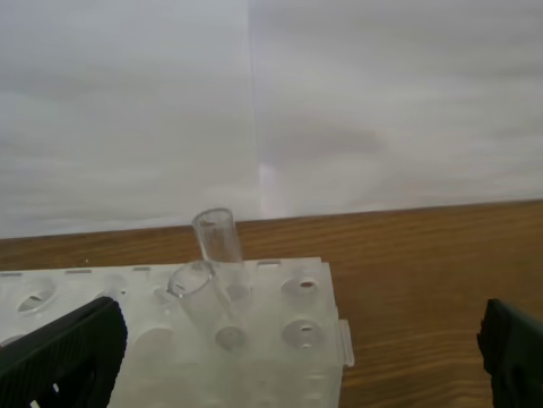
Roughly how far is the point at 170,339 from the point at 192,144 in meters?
0.185

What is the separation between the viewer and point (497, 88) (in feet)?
0.954

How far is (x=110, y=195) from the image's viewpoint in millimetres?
335

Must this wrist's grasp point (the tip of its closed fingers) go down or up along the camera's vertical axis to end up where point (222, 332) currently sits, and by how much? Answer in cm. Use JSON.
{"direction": "down", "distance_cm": 2.4}

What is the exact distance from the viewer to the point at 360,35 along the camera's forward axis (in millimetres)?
263

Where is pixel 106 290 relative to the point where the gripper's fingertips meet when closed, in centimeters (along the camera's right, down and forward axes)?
(-8.5, 0.9, 8.0)

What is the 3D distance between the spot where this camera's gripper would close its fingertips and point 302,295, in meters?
0.076

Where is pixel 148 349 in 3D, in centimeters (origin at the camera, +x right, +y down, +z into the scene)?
(-5.2, 6.2, 16.1)

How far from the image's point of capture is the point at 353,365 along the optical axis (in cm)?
23.5

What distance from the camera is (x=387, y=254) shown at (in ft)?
1.025

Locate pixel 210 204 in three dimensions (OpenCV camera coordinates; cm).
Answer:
(-5.5, 0.1, 34.6)

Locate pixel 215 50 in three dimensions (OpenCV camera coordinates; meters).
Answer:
(-0.039, -0.108, 0.266)

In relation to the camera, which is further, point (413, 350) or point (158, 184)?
point (158, 184)

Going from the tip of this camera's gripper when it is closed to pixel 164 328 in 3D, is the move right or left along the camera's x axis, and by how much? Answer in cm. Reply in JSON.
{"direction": "left", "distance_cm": 5.4}

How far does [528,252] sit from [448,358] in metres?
0.140

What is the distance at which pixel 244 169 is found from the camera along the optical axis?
326mm

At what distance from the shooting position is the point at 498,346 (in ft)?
0.282

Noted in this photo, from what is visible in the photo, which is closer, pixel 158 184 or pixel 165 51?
pixel 165 51

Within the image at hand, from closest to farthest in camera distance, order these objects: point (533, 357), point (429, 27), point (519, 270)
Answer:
point (533, 357), point (429, 27), point (519, 270)

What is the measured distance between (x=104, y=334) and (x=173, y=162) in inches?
9.39

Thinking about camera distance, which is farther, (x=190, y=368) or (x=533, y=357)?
(x=190, y=368)

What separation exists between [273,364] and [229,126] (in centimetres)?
19.4

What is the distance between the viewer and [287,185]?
0.339 metres

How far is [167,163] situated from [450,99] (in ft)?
0.791

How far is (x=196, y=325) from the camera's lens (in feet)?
0.535

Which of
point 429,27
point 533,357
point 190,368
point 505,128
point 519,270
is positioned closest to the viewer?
point 533,357

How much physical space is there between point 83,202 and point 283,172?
0.177 m
